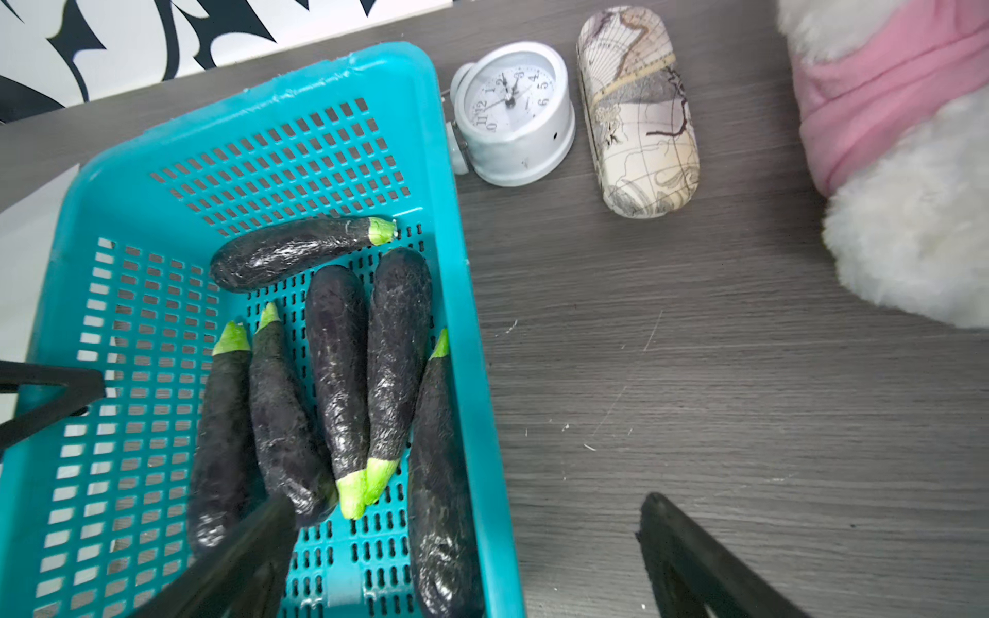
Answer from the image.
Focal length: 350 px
- If a robot asked for the item further right, in the camera's view, chose wrongly, which did it take, the white alarm clock at pixel <510, 93> or the eggplant at pixel <276, 252>?
= the eggplant
- If this photo were flipped upside down, would the eggplant at pixel <276, 252> appear above the white alarm clock at pixel <510, 93>?
= yes
- Would a gripper starting at the left edge of the image have more or less risk of hitting the teal basket at pixel <327, 142> than one at the right edge?
= more
- If the white alarm clock at pixel <510, 93> were nudged slightly to the left from the camera's view, would the white alarm clock at pixel <510, 93> and the eggplant at pixel <276, 252> end up further apart or closer together?
= closer together
